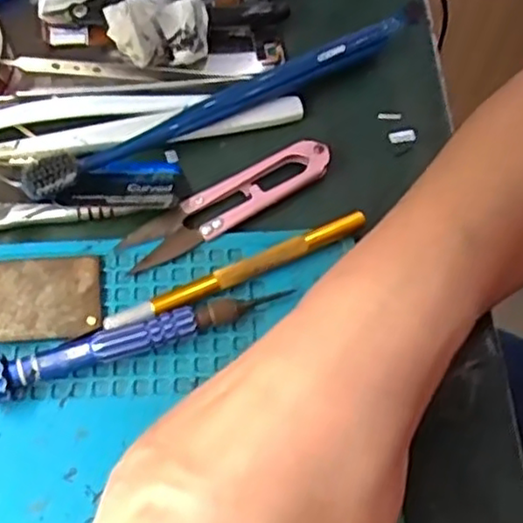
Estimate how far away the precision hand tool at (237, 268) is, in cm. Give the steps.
Edges: (105, 330), (365, 219)
True span parallel to the image plane ≈ 11.6 cm
Span in the image = √((365 - 105)² + (330 - 219)²) = 283 px
Focal length ≈ 690 px
Distance = focal length × true span / span in the image = 690 × 11.6 / 283 = 28.3 cm
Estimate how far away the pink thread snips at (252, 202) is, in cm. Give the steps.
Edges: (118, 249), (325, 144)
True span parallel to the image plane ≈ 10.1 cm
Span in the image = √((325 - 118)² + (249 - 144)²) = 232 px
Distance = focal length × true span / span in the image = 690 × 10.1 / 232 = 30.0 cm
